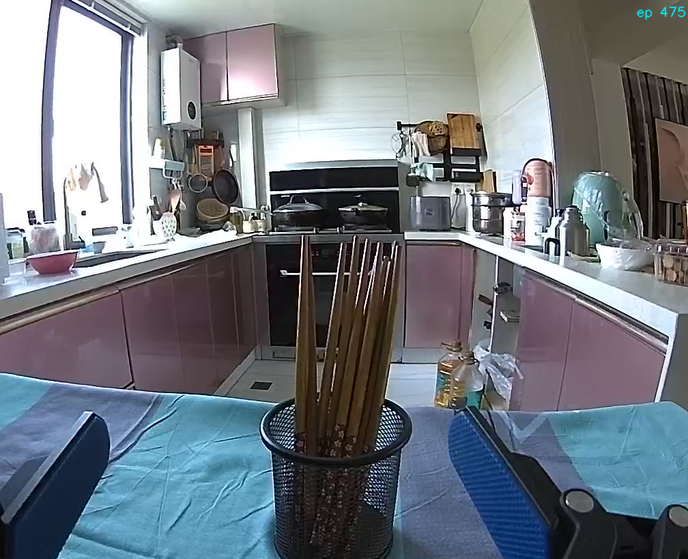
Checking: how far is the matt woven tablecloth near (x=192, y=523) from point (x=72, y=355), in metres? Around 0.83 m, point to point.
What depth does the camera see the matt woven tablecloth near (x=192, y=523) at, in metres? It's 0.25 m away.
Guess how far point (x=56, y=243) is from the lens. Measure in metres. Point (x=56, y=243) sits about 1.31 m away.
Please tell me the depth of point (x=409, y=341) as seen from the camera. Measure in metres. 2.42 m.
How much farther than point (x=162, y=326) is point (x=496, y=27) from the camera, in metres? Around 0.64 m deeper.
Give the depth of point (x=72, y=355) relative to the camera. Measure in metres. About 0.86 m.
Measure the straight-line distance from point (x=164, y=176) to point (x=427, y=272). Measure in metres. Approximately 1.63 m.
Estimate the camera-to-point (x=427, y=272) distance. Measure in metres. 2.34 m or so.
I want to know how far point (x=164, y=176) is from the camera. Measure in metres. It's 2.28 m away.
